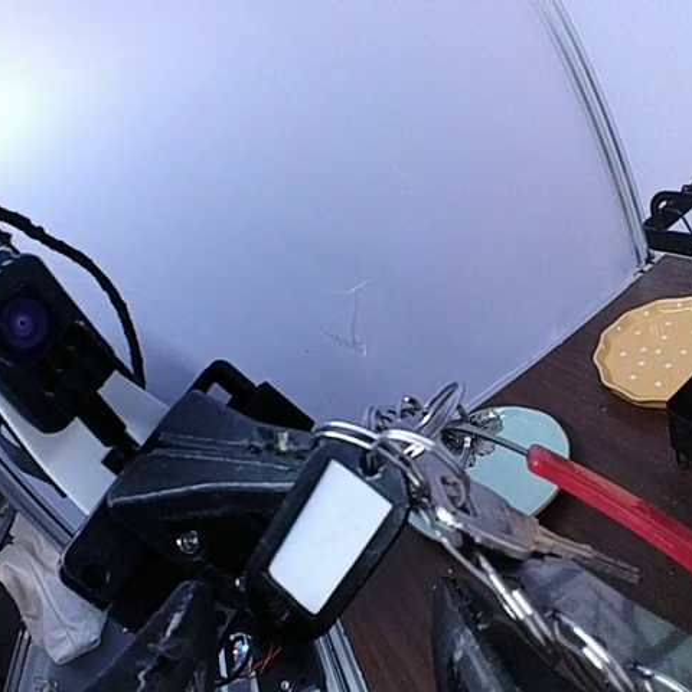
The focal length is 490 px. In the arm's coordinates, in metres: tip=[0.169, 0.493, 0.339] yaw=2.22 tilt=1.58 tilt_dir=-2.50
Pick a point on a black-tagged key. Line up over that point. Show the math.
Black-tagged key: pixel (342, 515)
Spot straight below the gripper: (323, 604)
Error right in the image ≈ 0.015 m
Error up in the image ≈ 0.002 m
Image right, in the arm's axes = (cos(yaw), sin(yaw)) = (cos(2.22), sin(2.22)) = (-0.605, 0.797)
Image up, in the arm's axes = (-sin(yaw), cos(yaw)) = (-0.797, -0.605)
Move = error right × image right + error up × image up = 0.015 × (-0.605, 0.797) + 0.002 × (-0.797, -0.605) = (-0.011, 0.011) m
New position = tip + move = (0.169, 0.493) + (-0.011, 0.011) = (0.158, 0.504) m
Length of the move = √((-0.011)² + 0.011²) = 0.016 m
Lined up already (within 0.02 m)? 0.016 < 0.02, so yes
